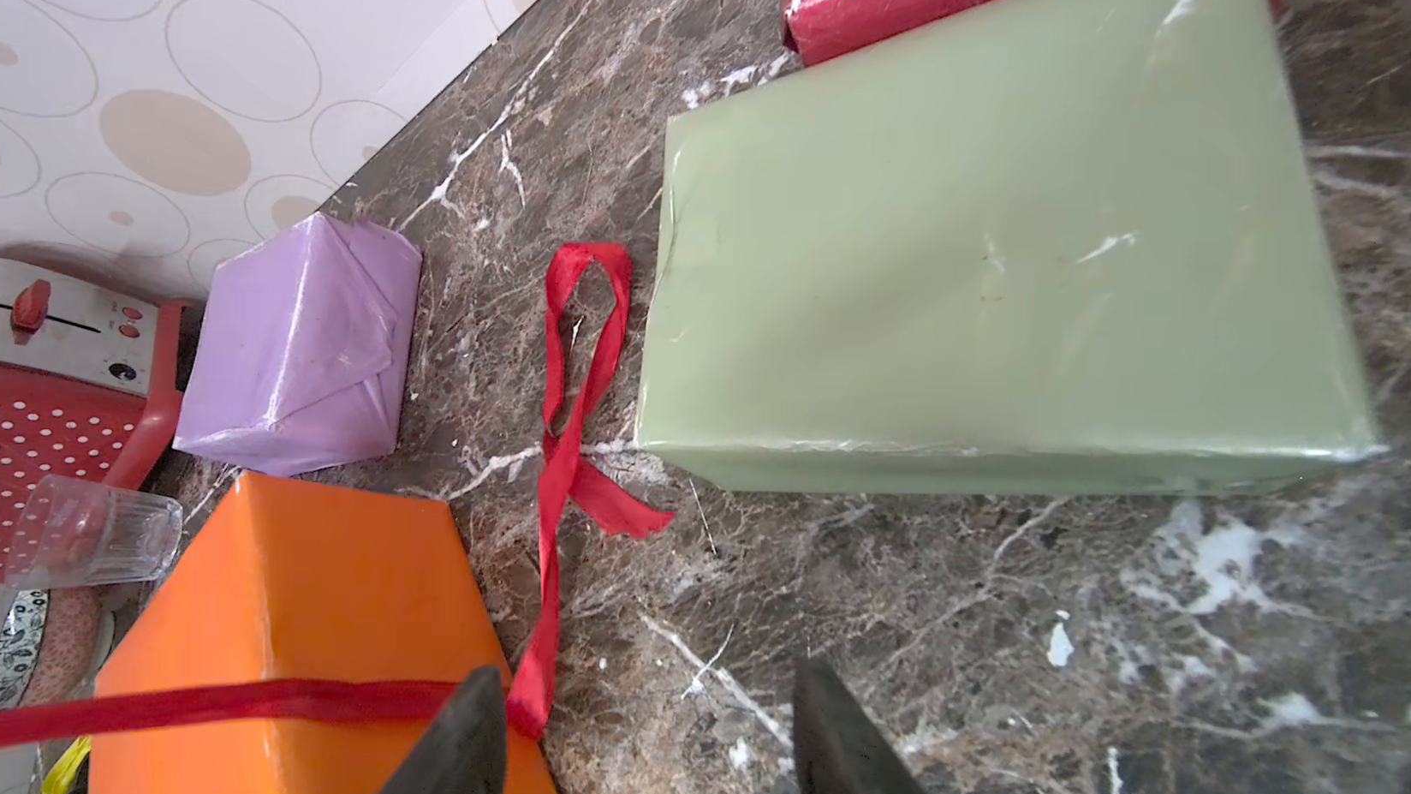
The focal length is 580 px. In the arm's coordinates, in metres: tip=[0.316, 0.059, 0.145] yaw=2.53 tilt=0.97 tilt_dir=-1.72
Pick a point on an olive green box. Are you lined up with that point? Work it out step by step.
Olive green box: pixel (1003, 229)
Spot straight below the gripper: (862, 648)
Gap right in the image: about 0.065 m
Gap up in the image: about 0.098 m
Image right, in the arm's axes = (cos(yaw), sin(yaw)) = (cos(2.53), sin(2.53)) = (-0.819, 0.574)
Image up, in the arm's axes = (-sin(yaw), cos(yaw)) = (-0.574, -0.819)
Move = gap right * image right + gap up * image up = 0.065 * (-0.819, 0.574) + 0.098 * (-0.574, -0.819) = (-0.109, -0.043) m
Target = tip + move = (0.316, 0.059) + (-0.109, -0.043) = (0.207, 0.016) m
Length of the move = sqrt((-0.109)^2 + (-0.043)^2) = 0.117 m
Lined up (within 0.02 m)? 0.117 >= 0.02, so no
